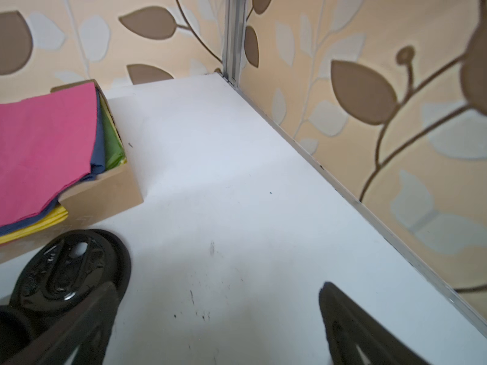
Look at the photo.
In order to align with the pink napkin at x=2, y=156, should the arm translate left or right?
left
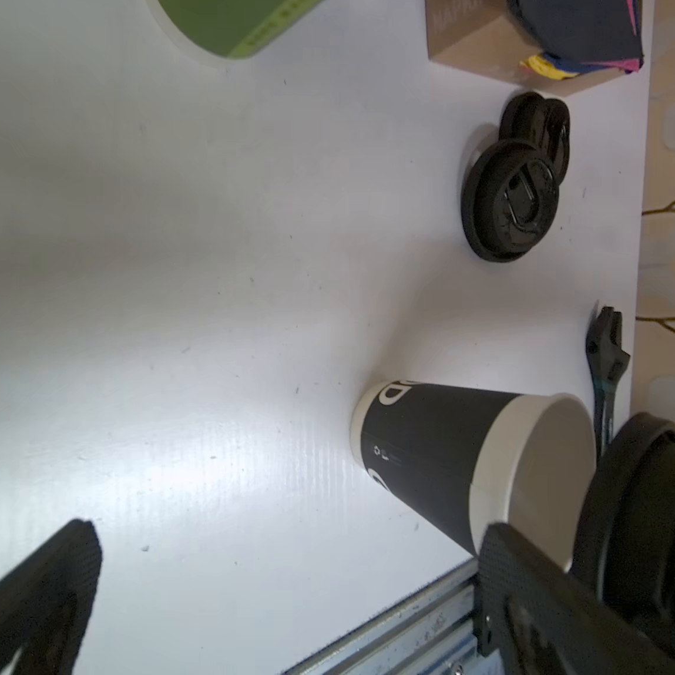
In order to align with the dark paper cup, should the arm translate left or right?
right
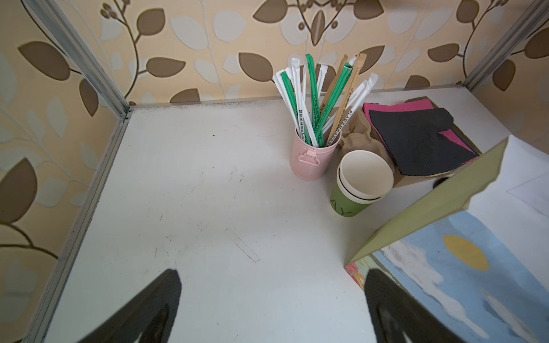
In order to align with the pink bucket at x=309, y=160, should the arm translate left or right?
right
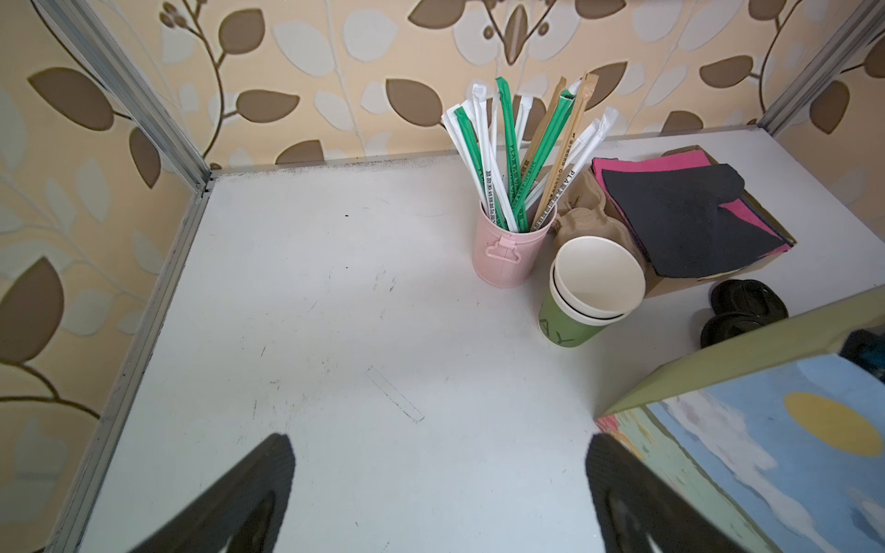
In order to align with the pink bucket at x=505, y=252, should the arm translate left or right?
right
